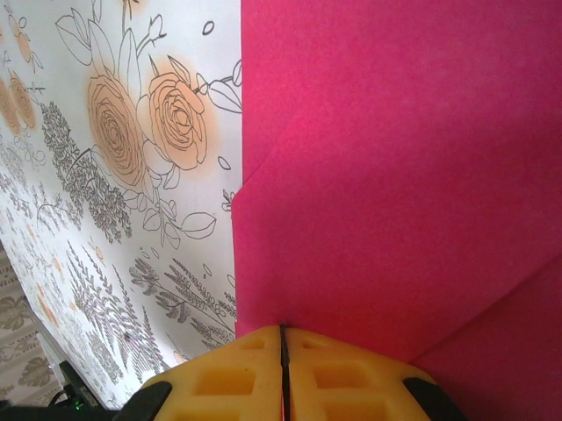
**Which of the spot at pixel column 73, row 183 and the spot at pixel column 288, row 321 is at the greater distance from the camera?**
The spot at pixel column 73, row 183.

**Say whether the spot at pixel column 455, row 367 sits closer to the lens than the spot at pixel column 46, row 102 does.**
Yep.

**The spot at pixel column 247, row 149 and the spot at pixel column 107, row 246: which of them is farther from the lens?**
The spot at pixel column 107, row 246.

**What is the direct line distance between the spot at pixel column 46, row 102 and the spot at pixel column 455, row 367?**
188 millimeters.

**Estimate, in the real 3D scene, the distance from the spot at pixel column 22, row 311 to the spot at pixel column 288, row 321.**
735 millimeters.

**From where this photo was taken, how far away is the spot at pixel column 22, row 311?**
622 millimeters.

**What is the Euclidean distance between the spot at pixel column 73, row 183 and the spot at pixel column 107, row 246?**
37 millimeters.

